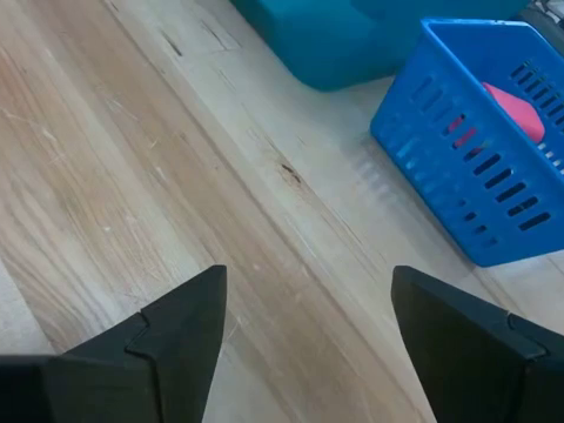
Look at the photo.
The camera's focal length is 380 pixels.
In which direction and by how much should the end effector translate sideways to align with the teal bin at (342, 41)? Right: 0.8 inches
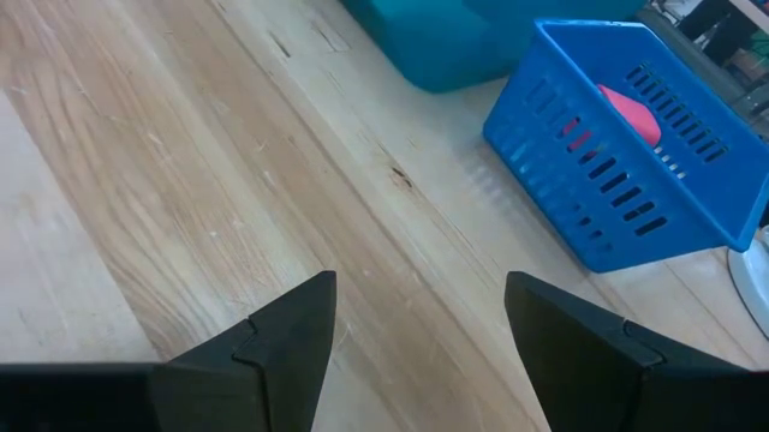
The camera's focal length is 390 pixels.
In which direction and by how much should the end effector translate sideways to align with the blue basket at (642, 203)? Right: 3.4 inches
